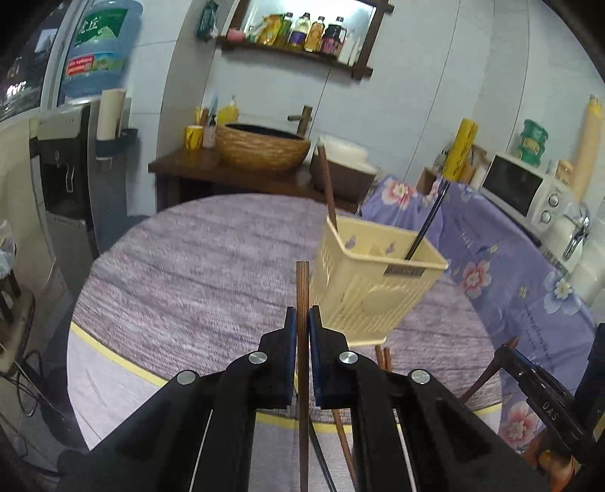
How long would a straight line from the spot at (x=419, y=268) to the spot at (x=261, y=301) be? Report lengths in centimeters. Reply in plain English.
It's about 21.3 cm.

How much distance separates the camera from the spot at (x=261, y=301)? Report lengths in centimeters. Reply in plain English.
Maybe 32.2 cm.

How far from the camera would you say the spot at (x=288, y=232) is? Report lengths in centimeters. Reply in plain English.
Estimated at 49.5 cm.

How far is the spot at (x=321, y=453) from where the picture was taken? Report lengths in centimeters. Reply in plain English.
Roughly 16.9 cm from the viewpoint.

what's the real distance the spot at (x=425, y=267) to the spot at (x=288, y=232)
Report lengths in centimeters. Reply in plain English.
approx 32.4 cm

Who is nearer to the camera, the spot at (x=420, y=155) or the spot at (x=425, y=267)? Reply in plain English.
The spot at (x=425, y=267) is closer to the camera.

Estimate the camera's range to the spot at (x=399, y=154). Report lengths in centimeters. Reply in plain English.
Approximately 112.3 cm.

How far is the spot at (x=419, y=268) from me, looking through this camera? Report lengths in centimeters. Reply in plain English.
About 21.9 cm from the camera.

